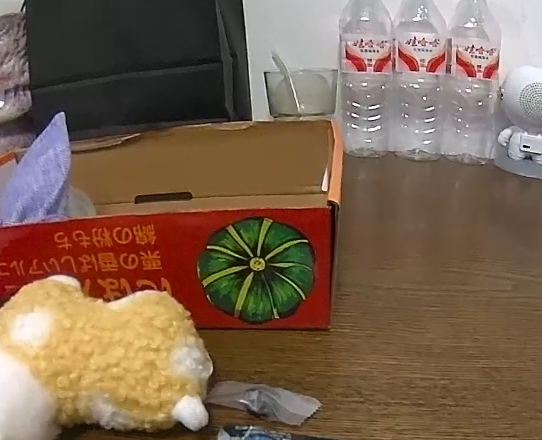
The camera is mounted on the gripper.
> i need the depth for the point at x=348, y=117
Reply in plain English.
The point at x=348, y=117 has a depth from the camera of 597 mm.
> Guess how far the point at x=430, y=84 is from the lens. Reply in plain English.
Along the camera's viewing axis, the point at x=430, y=84 is 555 mm out.
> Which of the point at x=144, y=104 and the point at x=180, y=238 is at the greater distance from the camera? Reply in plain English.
As for the point at x=144, y=104 and the point at x=180, y=238, the farther away is the point at x=144, y=104.
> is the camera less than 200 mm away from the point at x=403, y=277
Nope
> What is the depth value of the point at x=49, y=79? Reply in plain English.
The z-distance from the camera to the point at x=49, y=79 is 565 mm.
